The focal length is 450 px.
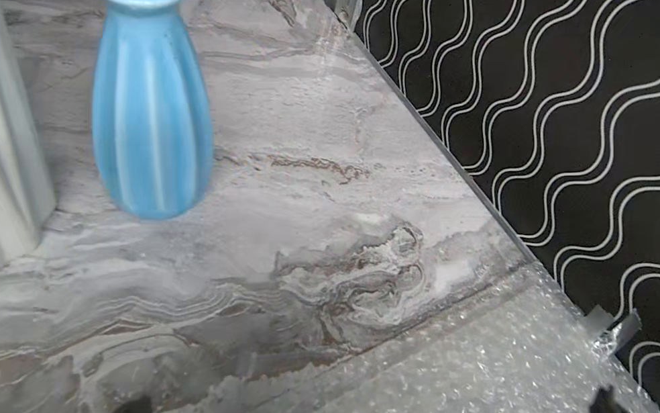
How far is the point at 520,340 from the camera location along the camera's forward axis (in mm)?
275

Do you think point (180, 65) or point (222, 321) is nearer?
point (180, 65)

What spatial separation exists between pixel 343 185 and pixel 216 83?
12.9cm

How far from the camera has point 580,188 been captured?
0.300 metres

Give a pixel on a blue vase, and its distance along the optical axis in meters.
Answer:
[151,93], 0.207 meters

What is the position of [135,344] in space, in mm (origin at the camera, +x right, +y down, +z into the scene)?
(-91, 60, 232)

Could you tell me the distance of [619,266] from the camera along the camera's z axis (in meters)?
0.286

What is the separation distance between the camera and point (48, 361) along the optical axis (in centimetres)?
22.1

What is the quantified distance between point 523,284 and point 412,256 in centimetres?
8.0

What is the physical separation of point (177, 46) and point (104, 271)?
11.9 centimetres

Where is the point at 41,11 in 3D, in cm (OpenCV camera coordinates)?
(-21.9, -14.1, 36.6)

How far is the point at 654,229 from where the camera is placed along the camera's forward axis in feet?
0.854

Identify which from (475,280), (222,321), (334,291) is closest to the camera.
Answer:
(222,321)

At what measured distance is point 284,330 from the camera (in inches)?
9.85

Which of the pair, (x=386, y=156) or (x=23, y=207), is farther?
(x=386, y=156)

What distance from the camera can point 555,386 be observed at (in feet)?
0.853

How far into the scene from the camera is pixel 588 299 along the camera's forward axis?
314 millimetres

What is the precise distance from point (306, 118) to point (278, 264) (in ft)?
0.432
